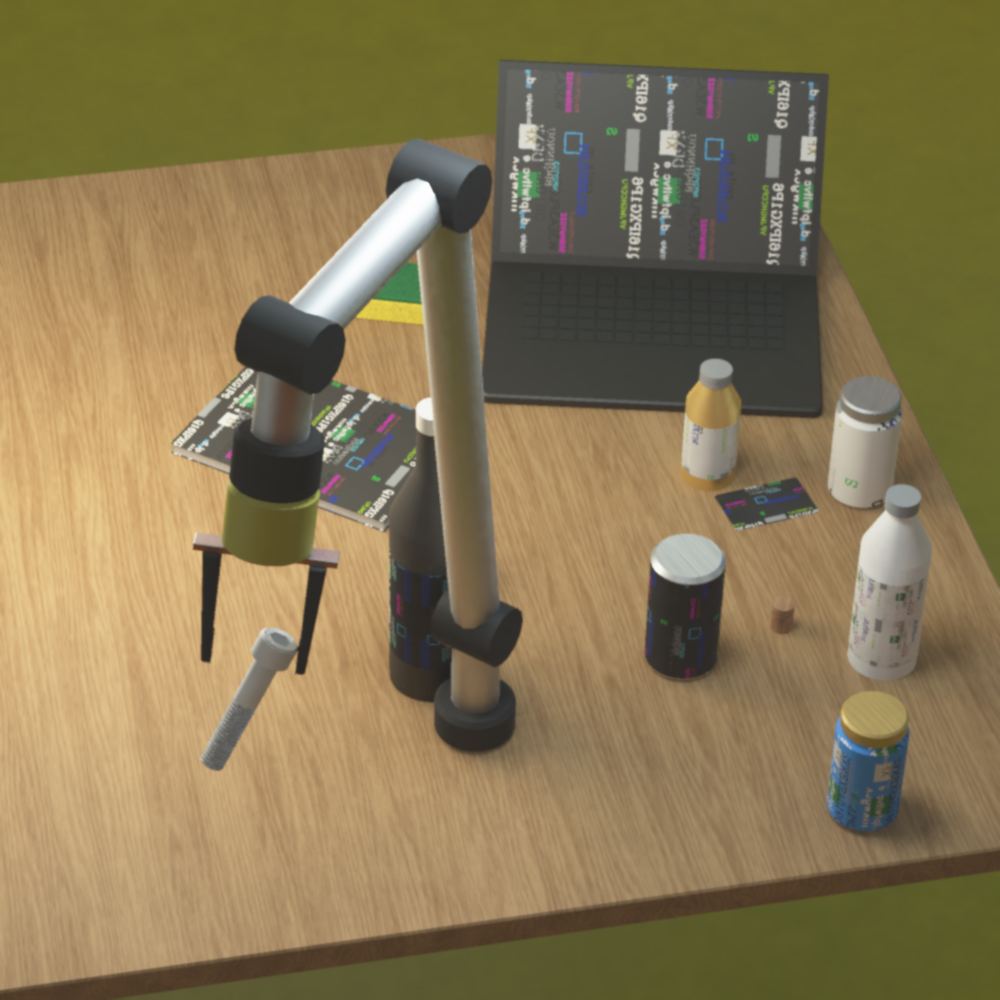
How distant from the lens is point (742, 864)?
8.841ft

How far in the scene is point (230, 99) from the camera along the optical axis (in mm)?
5110

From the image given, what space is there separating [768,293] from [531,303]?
0.800 ft

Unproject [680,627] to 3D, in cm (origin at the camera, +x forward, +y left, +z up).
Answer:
(281.9, -15.8, -11.2)

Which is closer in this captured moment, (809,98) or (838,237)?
(809,98)

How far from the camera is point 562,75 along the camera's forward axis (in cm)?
328.1

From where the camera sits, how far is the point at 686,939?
12.376 feet

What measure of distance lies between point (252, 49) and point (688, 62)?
70.8 cm

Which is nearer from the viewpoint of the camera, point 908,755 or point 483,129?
point 908,755

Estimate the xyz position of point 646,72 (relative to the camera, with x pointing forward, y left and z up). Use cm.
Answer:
(327.8, -14.9, 43.6)

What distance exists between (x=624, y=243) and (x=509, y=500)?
0.393 m

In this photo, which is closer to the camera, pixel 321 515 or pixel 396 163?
pixel 396 163

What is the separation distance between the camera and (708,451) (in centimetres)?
303.3

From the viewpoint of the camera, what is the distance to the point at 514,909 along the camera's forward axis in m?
2.651

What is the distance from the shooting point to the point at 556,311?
325.5 centimetres

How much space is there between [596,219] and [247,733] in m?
0.775

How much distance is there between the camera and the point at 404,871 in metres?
2.681
